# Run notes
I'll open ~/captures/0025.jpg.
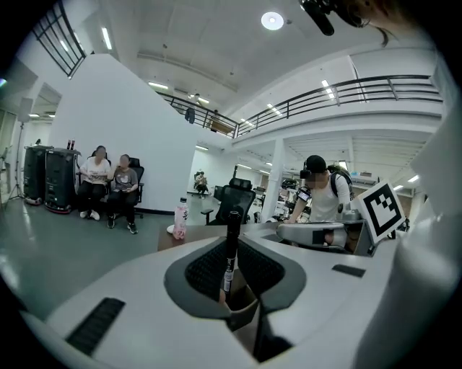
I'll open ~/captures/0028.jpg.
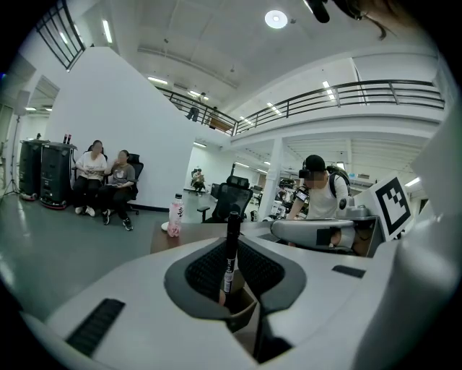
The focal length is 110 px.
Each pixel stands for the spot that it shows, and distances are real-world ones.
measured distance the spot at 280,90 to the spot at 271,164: 409 centimeters
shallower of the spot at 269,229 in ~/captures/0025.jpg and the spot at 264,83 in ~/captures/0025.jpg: The spot at 269,229 in ~/captures/0025.jpg
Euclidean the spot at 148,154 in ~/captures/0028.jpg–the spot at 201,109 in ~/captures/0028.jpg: 290 centimeters
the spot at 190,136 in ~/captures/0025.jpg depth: 229 centimeters
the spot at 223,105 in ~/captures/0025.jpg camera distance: 596 centimeters
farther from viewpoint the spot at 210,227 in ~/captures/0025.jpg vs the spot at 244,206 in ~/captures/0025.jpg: The spot at 244,206 in ~/captures/0025.jpg
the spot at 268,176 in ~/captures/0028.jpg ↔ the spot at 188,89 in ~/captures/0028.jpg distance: 651 centimeters
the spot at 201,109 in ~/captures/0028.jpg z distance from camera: 360 centimeters
